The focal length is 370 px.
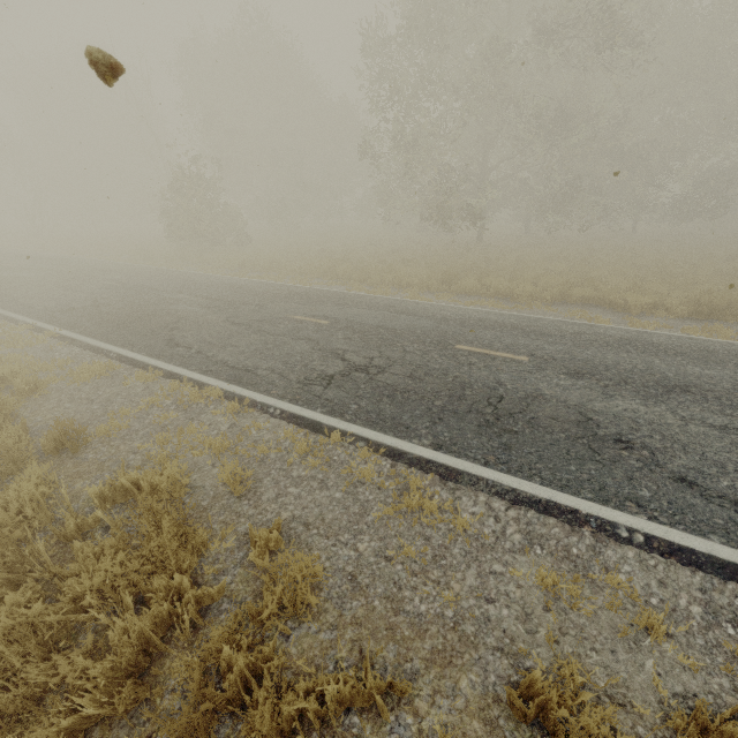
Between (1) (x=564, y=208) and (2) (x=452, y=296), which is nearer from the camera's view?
(2) (x=452, y=296)

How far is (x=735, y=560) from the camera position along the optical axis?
3.50 meters

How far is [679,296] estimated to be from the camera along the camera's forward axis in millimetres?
12008

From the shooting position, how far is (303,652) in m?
3.00

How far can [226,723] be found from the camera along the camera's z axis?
2615mm

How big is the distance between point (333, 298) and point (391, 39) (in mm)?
14384

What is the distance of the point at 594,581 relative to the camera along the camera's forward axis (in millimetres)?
3494

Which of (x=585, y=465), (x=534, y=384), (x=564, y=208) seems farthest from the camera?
(x=564, y=208)

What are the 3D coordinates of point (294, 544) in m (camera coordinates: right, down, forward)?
(-0.79, 1.87, 3.91)

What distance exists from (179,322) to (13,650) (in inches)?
330

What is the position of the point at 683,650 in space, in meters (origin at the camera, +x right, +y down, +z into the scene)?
(2.52, 2.26, 2.96)

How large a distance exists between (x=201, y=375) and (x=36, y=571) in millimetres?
4194

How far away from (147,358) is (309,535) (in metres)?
6.26

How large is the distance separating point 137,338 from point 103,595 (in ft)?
23.5

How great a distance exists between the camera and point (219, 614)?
328cm

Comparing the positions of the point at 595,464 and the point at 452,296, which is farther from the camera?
the point at 452,296

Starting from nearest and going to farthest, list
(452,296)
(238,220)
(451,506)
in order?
(451,506), (452,296), (238,220)

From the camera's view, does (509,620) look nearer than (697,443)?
Yes

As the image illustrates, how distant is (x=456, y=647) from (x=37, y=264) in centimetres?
2564
